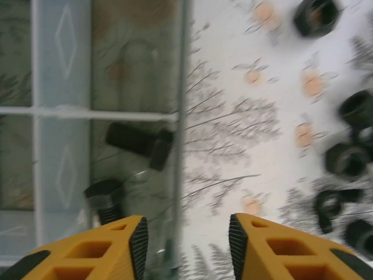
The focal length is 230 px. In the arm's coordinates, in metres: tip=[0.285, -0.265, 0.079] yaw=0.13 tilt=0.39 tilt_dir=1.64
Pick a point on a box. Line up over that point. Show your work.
Box: pixel (182, 87)
Where the gripper would land: (186, 184)
Error right in the image ~ -0.001 m
Error up in the image ~ 0.059 m
Image right, in the arm's axes = (cos(yaw), sin(yaw)) = (cos(0.13), sin(0.13)) = (0.992, 0.130)
Image up, in the arm's axes = (-sin(yaw), cos(yaw)) = (-0.130, 0.992)
Move = error right * image right + error up * image up = -0.001 * (0.992, 0.130) + 0.059 * (-0.130, 0.992) = (-0.009, 0.058) m
Target = tip + move = (0.285, -0.265) + (-0.009, 0.058) = (0.276, -0.207) m
Length of the move = sqrt((-0.009)**2 + 0.058**2) = 0.059 m
Lined up before moving (within 0.02 m)? 0.059 >= 0.02, so no
